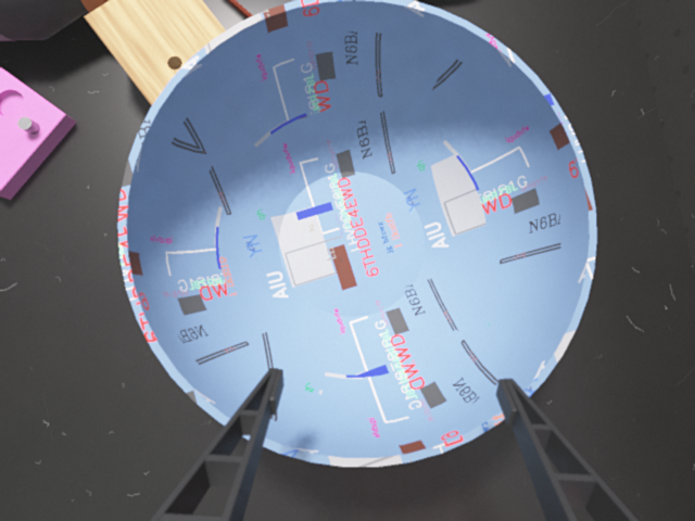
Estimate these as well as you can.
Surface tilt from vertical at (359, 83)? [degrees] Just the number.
35
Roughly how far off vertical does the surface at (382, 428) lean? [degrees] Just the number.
16
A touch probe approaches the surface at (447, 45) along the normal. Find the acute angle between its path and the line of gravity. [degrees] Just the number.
83
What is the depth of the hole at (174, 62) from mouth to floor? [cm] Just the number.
1
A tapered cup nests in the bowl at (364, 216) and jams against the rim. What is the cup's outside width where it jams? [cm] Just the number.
21
